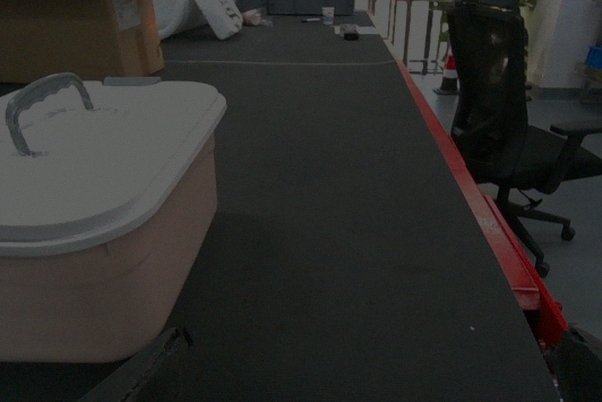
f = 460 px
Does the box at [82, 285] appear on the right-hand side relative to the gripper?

no

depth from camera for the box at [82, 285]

30.2 centimeters

